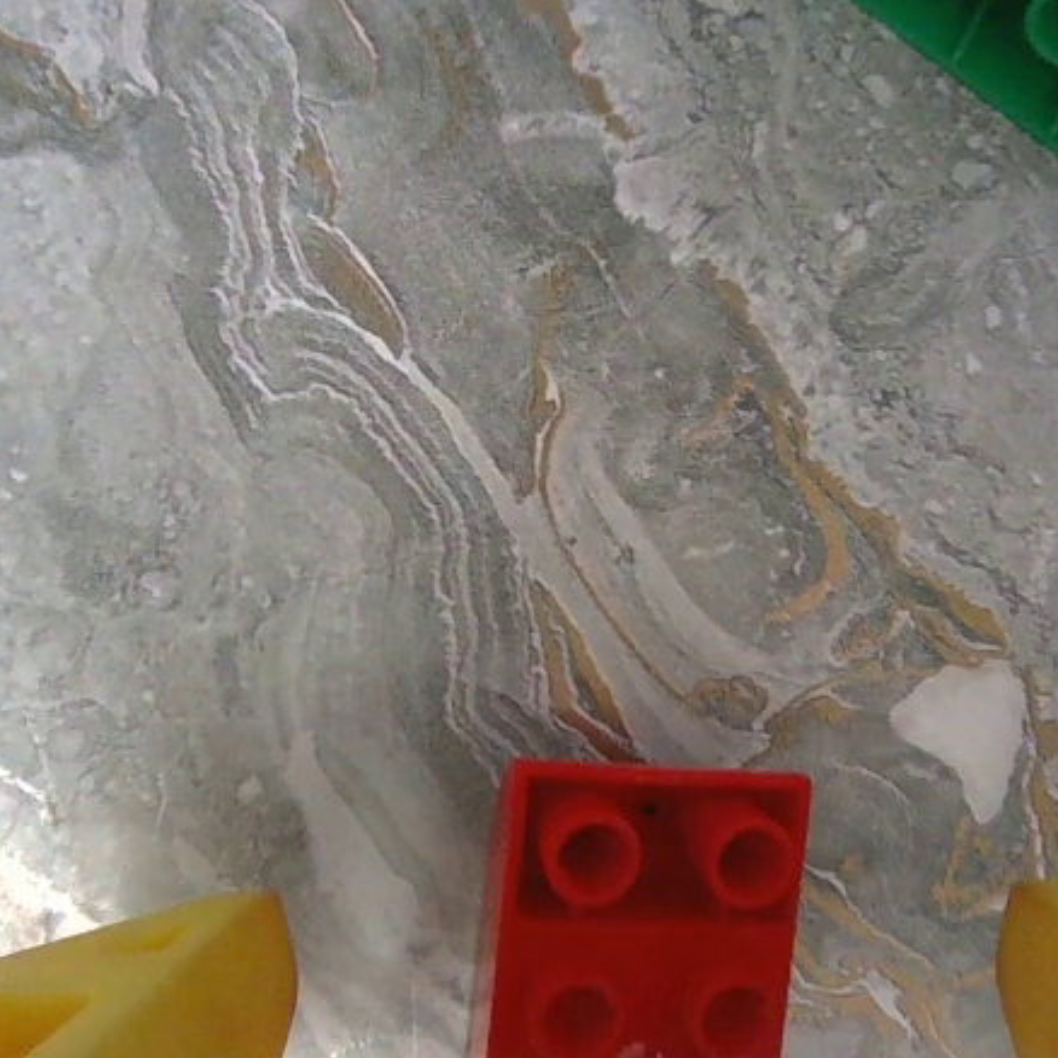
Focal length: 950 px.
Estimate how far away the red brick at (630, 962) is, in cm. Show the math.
Actual size ~ 3.2 cm
Edges: (485, 951), (790, 976)
Size in pixels = sqrt((790 - 485)**2 + (976 - 951)**2) = 306 px
Depth = focal length * actual size / size in pixels = 950 * 3.2 / 306 = 9.9 cm
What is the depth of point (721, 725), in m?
0.117
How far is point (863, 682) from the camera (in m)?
0.121
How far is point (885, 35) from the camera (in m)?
0.117
